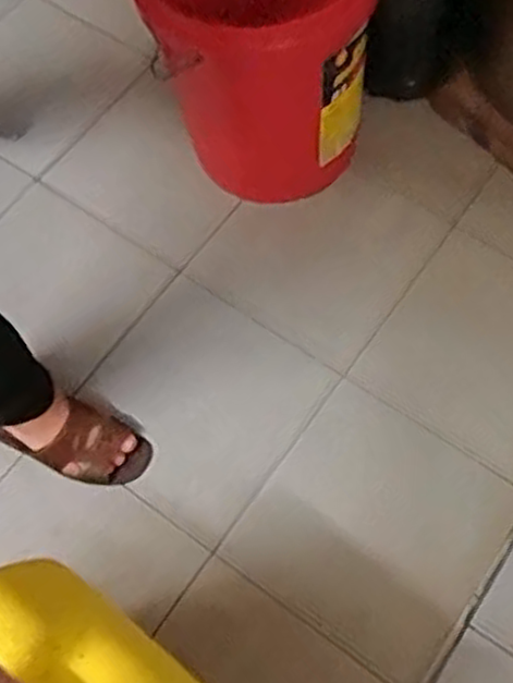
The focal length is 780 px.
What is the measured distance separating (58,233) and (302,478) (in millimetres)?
581

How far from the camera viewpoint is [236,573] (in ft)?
3.381

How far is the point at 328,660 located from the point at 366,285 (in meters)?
0.561

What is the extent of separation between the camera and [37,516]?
1077mm

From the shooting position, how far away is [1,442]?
3.666 ft

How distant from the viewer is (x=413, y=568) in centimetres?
100.8

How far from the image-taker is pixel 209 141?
1.250m

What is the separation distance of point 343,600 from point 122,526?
316mm

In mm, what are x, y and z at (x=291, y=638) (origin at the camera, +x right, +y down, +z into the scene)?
(45, 380, 993)

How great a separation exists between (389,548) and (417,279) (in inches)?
16.93

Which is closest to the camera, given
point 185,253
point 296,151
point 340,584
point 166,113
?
point 340,584

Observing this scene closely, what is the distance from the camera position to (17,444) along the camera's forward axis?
1113 millimetres

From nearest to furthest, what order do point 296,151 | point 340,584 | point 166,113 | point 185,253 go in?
point 340,584, point 296,151, point 185,253, point 166,113

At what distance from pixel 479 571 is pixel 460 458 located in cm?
15.4

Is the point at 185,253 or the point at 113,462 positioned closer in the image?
the point at 113,462

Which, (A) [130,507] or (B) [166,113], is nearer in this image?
(A) [130,507]

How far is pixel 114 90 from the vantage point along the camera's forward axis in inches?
58.27

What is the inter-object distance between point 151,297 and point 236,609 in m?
0.498

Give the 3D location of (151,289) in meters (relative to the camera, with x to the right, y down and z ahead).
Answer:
(-0.166, -0.083, 1.255)

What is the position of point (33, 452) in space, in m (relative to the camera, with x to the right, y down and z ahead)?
(-0.312, 0.156, 1.110)

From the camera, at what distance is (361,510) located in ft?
3.458

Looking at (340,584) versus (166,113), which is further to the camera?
(166,113)

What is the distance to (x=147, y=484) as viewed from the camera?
3.632 ft
